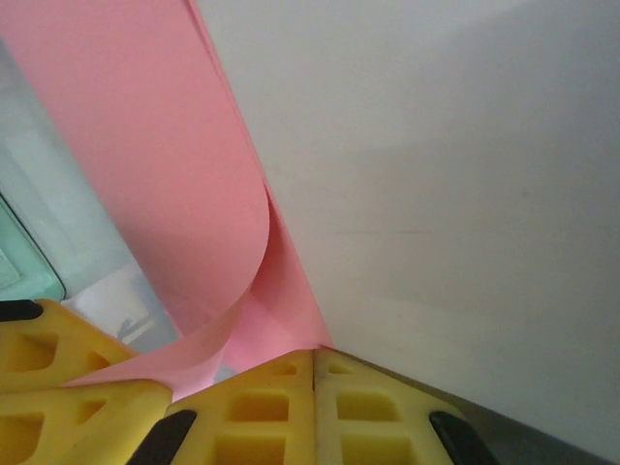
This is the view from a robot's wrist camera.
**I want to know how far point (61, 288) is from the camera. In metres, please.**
0.436

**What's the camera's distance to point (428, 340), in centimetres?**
6.7

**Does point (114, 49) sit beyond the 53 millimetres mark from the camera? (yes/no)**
Yes

